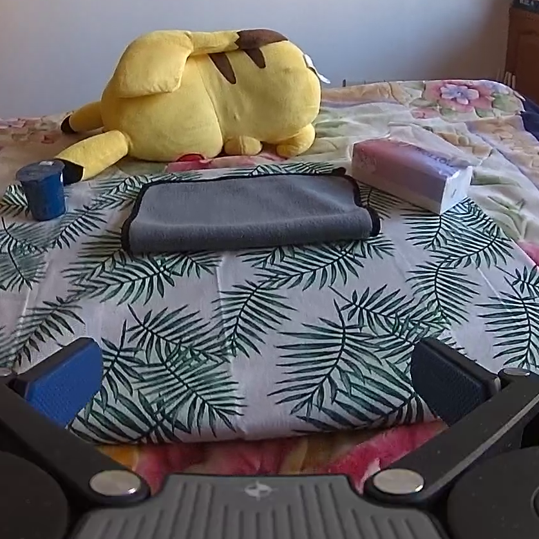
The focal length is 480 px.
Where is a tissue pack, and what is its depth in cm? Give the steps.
Location: (411, 175)
Opposite edges: (399, 199), (418, 148)
Span in the image = √((418 - 399)² + (199 - 148)²) = 54 px
True span ≈ 7.3 cm
Depth = focal length × true span / span in the image = 480 × 7.3 / 54 = 64.9 cm
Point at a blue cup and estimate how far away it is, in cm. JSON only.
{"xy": [42, 191], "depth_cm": 58.2}
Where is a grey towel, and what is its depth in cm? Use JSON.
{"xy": [250, 214], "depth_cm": 58.9}
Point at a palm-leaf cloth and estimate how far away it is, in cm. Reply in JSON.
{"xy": [256, 313], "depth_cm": 44.4}
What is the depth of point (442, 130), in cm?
93.1
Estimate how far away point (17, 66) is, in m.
1.655
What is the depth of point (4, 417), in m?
0.073
